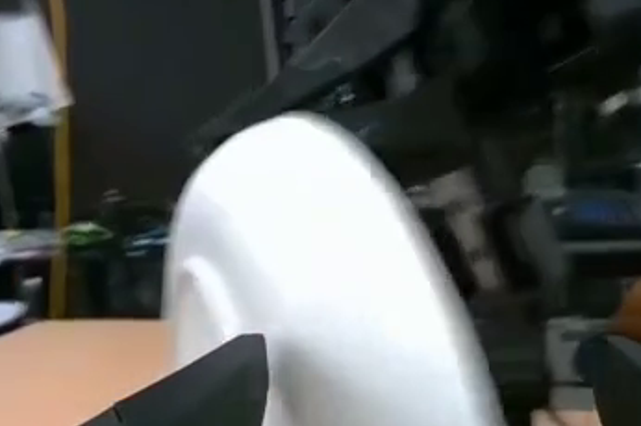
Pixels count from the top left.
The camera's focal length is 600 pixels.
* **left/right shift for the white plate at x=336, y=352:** 2 cm to the left
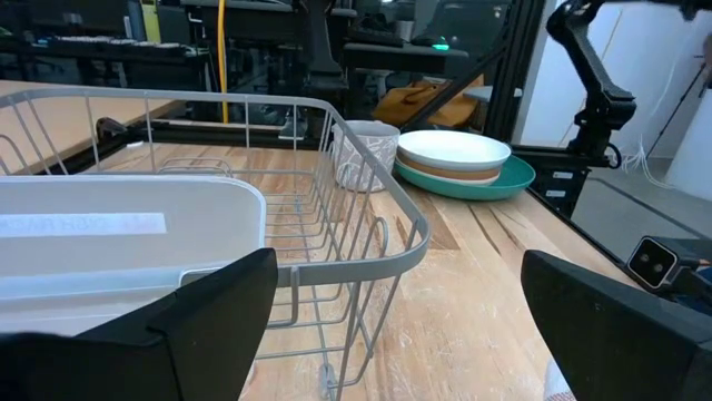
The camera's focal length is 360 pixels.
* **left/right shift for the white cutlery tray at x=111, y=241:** 12 cm to the left
